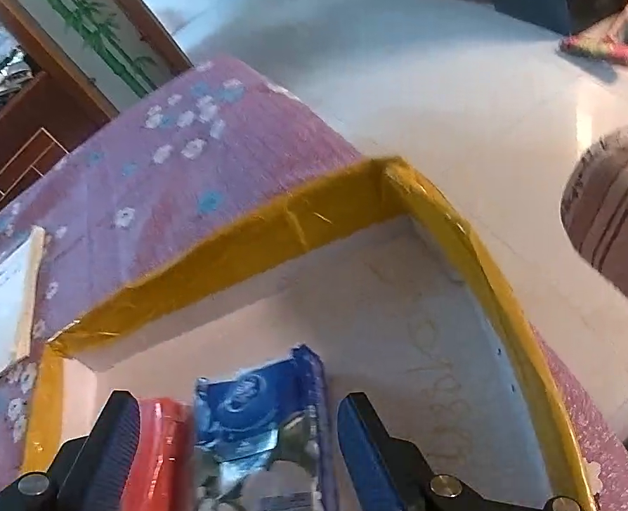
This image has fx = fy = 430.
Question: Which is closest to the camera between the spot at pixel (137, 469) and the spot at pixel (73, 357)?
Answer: spot at pixel (137, 469)

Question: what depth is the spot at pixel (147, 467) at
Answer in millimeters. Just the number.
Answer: 162

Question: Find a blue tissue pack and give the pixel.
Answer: (265, 467)

